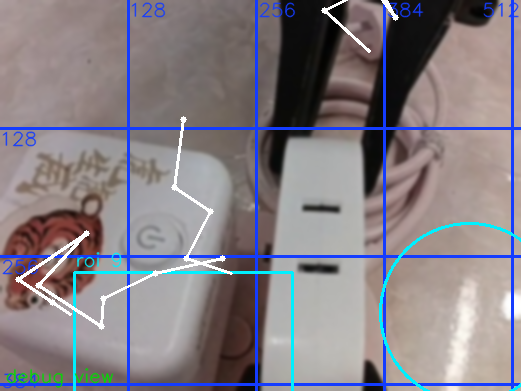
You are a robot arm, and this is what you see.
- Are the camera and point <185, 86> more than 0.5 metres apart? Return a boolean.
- False
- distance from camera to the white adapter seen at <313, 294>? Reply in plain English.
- Roughly 0.076 metres from the viewpoint.
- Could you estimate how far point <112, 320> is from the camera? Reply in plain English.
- Roughly 0.086 metres from the viewpoint.
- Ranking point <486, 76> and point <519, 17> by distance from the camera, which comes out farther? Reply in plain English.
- Point <519, 17> sits farther back.
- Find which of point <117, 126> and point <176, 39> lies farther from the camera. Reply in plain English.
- Point <176, 39> is deeper.
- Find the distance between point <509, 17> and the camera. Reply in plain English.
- It's roughly 0.321 metres from the lens.
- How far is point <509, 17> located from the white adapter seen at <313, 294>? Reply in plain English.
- It comes to 0.352 metres.
